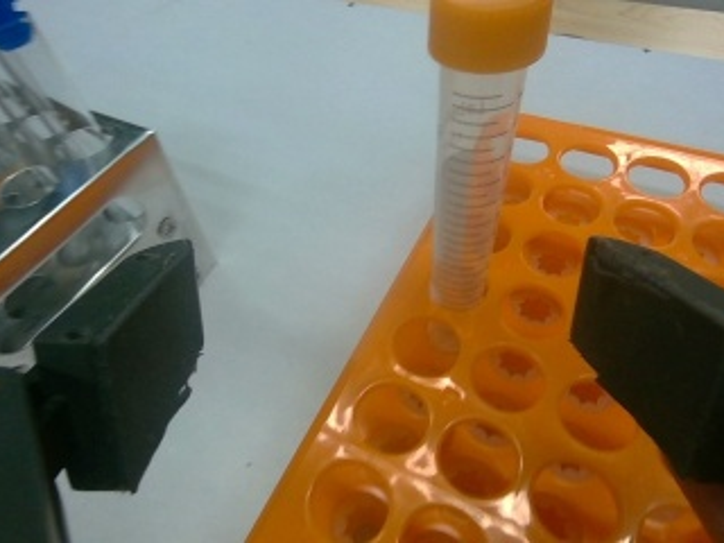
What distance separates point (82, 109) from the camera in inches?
6.20

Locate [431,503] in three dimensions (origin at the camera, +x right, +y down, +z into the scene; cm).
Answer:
(1.6, 5.2, 11.1)

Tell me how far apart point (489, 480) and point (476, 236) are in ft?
0.189

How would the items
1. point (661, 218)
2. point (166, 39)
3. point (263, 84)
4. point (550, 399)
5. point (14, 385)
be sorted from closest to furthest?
point (14, 385), point (550, 399), point (661, 218), point (263, 84), point (166, 39)

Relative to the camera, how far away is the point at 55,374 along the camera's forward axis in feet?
0.209

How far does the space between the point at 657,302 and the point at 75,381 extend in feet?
0.274

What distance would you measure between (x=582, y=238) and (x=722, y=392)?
0.095m

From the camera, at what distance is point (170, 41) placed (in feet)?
1.155

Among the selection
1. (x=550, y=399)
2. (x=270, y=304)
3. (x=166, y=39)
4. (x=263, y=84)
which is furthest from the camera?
(x=166, y=39)

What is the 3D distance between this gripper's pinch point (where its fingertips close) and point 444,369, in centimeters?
3.4

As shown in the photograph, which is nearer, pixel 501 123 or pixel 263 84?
pixel 501 123

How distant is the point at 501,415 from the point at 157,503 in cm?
11.9

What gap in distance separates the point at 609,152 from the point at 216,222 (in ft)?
0.566

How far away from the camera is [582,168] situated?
18.8cm

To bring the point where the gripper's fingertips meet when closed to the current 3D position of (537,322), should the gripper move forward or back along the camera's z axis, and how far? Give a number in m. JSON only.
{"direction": "forward", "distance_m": 0.026}

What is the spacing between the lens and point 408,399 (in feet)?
0.419

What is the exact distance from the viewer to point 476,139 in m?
0.100

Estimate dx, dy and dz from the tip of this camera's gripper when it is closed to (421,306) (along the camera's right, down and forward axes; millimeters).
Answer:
(11, 4, 30)

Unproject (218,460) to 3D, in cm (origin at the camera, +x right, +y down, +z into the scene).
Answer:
(-5.0, 6.6, 17.0)

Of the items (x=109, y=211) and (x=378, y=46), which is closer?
(x=109, y=211)

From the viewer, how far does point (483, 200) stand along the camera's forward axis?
4.43 inches

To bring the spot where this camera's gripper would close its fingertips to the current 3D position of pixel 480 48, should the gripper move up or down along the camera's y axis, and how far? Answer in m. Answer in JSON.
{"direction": "up", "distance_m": 0.045}

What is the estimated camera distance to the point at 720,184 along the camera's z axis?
0.174 meters

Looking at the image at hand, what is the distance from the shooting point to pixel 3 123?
17.4 cm

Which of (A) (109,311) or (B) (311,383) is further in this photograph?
(B) (311,383)

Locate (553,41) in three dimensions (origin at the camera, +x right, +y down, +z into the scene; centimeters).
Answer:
(12.0, -14.4, 30.9)

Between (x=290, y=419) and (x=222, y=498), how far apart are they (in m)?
0.034
